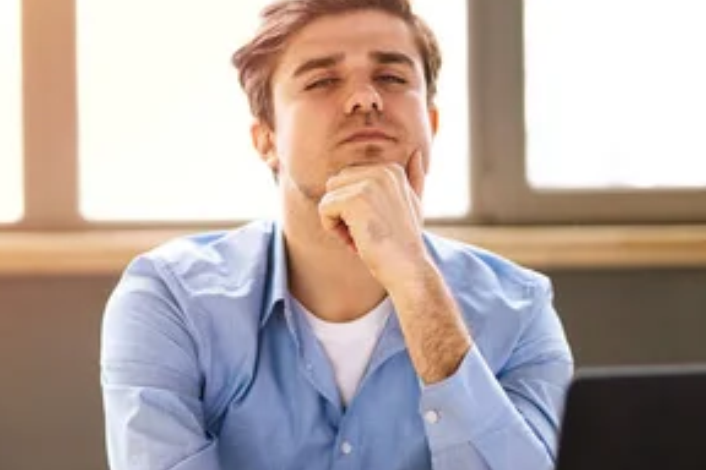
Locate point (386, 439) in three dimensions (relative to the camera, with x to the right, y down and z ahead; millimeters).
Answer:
(38, 238, 1985)

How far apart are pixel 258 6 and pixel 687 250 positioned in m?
0.90

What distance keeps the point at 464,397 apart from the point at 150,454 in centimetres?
34

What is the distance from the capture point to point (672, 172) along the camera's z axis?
3.39 metres

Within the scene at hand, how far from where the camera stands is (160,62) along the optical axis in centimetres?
301

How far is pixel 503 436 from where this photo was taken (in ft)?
5.85

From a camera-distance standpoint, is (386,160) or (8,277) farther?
(8,277)

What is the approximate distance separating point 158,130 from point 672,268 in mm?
986

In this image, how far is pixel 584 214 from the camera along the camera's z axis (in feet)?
10.8

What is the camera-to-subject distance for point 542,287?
6.95 ft

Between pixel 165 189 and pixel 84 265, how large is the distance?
0.30m

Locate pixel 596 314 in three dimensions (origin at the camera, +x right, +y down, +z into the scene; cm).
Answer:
(45, 15, 316)

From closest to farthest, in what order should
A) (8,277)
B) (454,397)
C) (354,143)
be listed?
(454,397), (354,143), (8,277)

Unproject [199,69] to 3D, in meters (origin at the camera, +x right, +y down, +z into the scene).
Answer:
(-0.27, -0.30, 3.04)

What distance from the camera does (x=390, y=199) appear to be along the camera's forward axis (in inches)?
79.5

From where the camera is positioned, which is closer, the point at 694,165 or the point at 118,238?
the point at 118,238

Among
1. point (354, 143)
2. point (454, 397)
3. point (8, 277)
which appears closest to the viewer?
point (454, 397)

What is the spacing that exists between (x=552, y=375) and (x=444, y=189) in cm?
123

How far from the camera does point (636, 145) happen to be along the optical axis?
3.37 m

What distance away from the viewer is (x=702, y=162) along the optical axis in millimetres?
3408

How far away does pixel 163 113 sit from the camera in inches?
119

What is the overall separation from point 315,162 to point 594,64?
4.41 ft

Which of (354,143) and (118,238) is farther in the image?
(118,238)
